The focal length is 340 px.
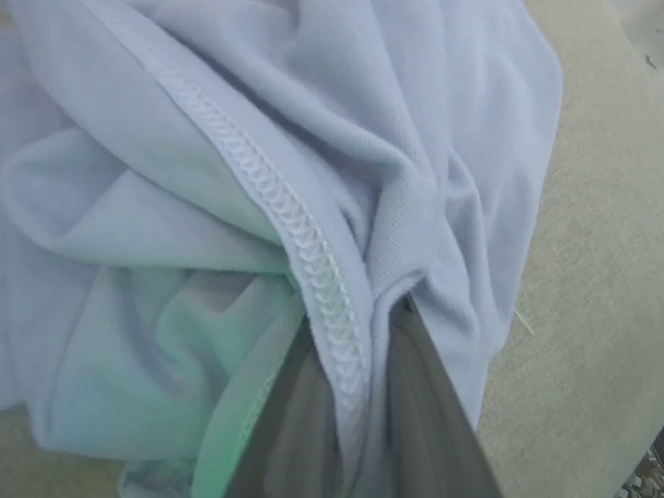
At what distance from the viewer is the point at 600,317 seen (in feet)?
0.646

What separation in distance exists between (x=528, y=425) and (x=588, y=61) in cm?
30.5

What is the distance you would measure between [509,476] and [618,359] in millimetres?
108

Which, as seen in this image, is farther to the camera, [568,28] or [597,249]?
[568,28]

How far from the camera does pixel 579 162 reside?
223 millimetres

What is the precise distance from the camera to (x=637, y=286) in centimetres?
21.4

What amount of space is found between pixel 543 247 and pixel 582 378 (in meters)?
0.078

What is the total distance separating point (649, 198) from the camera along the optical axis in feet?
0.800

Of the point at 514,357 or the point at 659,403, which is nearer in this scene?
the point at 514,357

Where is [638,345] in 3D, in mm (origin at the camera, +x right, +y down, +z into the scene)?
(199, 63, 204)

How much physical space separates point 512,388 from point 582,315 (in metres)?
0.071

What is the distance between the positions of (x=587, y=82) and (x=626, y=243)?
142 mm

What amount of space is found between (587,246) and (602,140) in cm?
10.0

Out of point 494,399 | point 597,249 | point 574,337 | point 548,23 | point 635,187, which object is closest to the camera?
point 494,399

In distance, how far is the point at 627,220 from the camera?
22.7 cm

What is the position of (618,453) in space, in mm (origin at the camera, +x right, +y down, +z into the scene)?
(167, 120, 184)

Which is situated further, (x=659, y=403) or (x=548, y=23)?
(x=548, y=23)

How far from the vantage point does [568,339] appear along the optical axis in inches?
7.27

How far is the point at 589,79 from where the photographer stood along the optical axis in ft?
0.862

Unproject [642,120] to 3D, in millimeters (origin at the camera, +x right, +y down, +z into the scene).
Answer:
(280, -116, 276)

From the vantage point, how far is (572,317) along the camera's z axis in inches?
7.45

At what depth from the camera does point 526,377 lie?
6.70 inches

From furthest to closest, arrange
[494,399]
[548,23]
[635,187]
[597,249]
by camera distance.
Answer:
[548,23]
[635,187]
[597,249]
[494,399]
